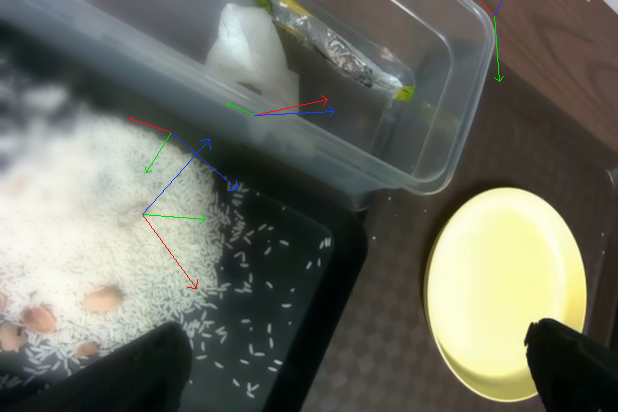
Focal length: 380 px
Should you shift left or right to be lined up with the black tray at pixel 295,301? left
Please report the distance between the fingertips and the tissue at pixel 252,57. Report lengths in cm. 21.7 centimetres
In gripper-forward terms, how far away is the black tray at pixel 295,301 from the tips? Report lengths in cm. 14.5 centimetres
